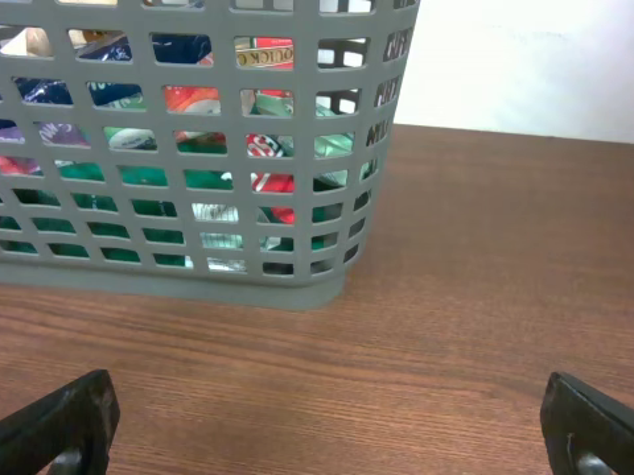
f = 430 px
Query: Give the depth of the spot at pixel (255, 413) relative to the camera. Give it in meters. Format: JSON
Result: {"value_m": 0.257}
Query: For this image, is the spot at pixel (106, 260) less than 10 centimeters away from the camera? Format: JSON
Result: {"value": false}
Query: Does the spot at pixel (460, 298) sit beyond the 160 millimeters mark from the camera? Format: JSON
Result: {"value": true}
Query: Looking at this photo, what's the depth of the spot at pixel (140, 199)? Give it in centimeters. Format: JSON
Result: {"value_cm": 25.9}
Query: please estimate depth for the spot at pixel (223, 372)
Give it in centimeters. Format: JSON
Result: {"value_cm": 27.9}
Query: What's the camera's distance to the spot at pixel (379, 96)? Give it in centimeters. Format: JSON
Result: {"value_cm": 21.4}
